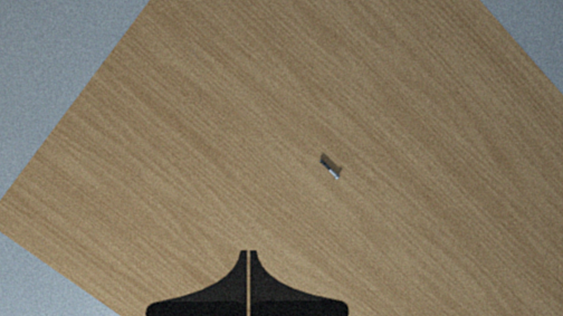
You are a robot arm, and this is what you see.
Guess how far the bolt located at column 330, row 169 is from the lens. In meters, please. Digits only. 0.233
How much is the distance from point column 219, row 97 to the bolt located at column 330, row 169? In meters, please. Digits only. 0.097
Give me the range from the camera to point column 219, row 97. In meters, please. Digits only. 0.219
For the log: distance between point column 171, row 187 and point column 318, row 135? In meters, please. Digits only. 0.118
Point column 318, row 135 — depth? In meters, please. Digits only. 0.231
